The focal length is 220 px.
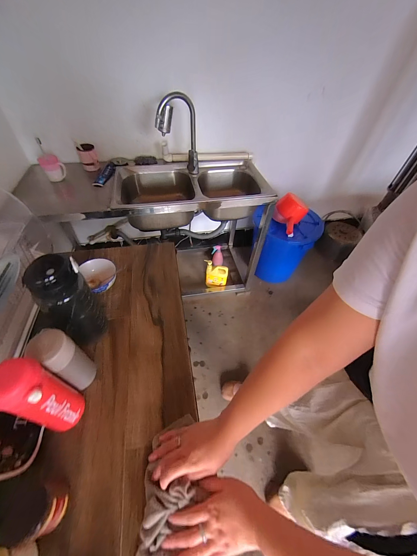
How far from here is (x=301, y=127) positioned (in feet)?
4.16

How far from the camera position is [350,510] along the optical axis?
48.1 centimetres

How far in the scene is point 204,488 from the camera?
1.329ft

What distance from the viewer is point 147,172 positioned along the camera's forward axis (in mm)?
1173

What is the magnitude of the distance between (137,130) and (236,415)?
125.8 centimetres

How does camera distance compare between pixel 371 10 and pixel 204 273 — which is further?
pixel 204 273

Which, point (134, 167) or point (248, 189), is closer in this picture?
point (134, 167)

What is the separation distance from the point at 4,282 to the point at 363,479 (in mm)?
778

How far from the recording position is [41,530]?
1.132 feet

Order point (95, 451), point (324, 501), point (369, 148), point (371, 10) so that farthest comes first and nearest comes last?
point (369, 148)
point (371, 10)
point (324, 501)
point (95, 451)

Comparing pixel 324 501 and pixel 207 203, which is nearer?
pixel 324 501

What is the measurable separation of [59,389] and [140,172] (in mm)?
1092

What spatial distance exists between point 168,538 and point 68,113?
1459mm

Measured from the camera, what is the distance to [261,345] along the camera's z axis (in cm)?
139.1

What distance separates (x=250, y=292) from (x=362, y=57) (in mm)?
1364

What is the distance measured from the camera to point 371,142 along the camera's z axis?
4.726ft

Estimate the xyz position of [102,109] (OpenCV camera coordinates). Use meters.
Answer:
(-0.489, -0.779, 0.971)

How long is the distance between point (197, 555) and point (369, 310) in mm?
453

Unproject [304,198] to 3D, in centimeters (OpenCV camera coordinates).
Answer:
(74.8, -62.5, 172.5)

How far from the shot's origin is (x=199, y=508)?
0.38 meters

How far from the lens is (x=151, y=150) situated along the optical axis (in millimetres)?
1214

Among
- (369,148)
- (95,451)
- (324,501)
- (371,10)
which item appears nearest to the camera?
(95,451)

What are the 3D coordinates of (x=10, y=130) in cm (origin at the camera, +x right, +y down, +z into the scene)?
(-94.7, -70.7, 100.2)
